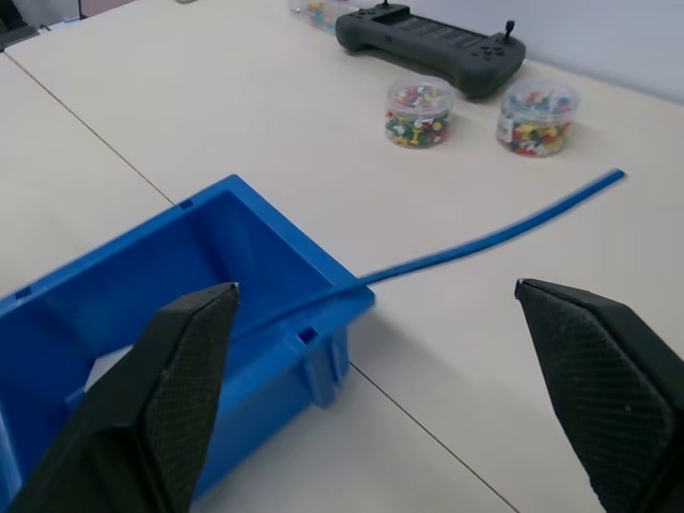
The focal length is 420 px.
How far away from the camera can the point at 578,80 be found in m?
0.470

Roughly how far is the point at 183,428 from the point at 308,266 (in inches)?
5.49

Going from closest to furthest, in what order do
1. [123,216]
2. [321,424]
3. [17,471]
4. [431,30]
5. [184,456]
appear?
[184,456], [17,471], [321,424], [123,216], [431,30]

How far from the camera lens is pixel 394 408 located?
0.233 metres

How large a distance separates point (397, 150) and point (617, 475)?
369 mm

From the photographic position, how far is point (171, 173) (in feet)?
1.328

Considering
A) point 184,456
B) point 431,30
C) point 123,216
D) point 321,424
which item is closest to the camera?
point 184,456

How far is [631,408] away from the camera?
2.51 inches

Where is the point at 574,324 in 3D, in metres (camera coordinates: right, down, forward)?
(0.044, 0.012, 0.078)

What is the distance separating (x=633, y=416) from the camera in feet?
0.208

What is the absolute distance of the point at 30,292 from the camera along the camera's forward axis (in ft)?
0.665

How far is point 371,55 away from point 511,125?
0.240 meters

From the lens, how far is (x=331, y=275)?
19.3cm

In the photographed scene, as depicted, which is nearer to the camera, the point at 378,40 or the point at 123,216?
the point at 123,216

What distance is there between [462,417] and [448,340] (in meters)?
0.046

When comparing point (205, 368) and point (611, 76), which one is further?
point (611, 76)

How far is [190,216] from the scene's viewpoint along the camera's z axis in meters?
0.231

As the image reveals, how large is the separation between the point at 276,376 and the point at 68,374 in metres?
0.141

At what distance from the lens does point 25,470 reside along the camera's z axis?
171mm

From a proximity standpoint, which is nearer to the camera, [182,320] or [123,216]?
[182,320]

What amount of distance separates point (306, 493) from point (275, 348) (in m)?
0.088

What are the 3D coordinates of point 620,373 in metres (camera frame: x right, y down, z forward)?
(0.044, 0.018, 0.066)

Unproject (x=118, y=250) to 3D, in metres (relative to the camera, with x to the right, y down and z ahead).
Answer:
(-0.114, -0.005, 0.215)
